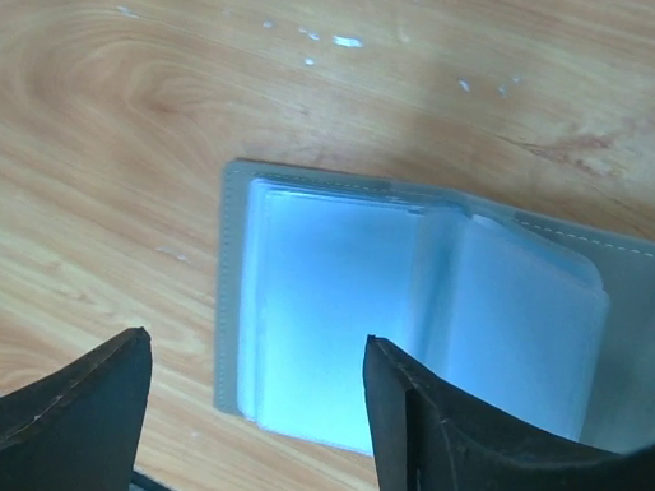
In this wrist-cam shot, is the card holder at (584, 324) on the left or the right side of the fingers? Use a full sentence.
Relative to the gripper, the card holder at (584, 324) is on the right.
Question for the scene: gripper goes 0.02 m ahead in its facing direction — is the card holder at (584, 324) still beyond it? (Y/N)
N
